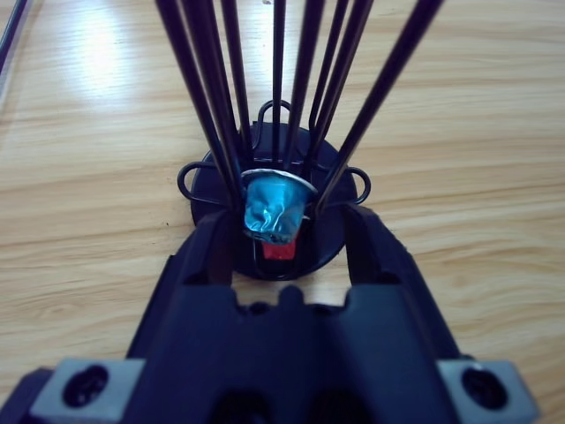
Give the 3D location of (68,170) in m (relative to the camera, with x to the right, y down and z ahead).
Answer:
(-0.147, -0.036, 0.172)

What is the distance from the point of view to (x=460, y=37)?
235mm

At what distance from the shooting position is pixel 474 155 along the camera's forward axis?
20.4 cm

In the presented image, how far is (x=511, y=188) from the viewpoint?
0.654ft

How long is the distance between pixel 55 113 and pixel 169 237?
126 millimetres

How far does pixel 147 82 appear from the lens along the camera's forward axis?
195mm

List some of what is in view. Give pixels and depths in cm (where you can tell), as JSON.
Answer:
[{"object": "red capsule", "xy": [280, 252], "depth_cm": 13.7}, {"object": "black wire capsule rack", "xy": [295, 145]}, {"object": "blue capsule", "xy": [278, 208], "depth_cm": 10.8}]

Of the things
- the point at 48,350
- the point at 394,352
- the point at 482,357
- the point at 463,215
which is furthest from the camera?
the point at 463,215

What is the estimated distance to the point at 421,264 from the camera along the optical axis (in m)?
0.178

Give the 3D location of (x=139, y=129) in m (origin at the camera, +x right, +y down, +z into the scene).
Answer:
(-0.106, -0.067, 0.184)

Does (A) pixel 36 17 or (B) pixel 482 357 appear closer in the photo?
(B) pixel 482 357

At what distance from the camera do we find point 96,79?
191 millimetres

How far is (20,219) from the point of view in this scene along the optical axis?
0.161 meters

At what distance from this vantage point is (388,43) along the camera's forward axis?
22.5cm

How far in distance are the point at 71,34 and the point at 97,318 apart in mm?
219

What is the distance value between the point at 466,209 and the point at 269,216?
161mm

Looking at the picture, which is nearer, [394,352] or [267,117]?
[394,352]

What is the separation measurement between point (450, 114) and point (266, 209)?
19.3 cm
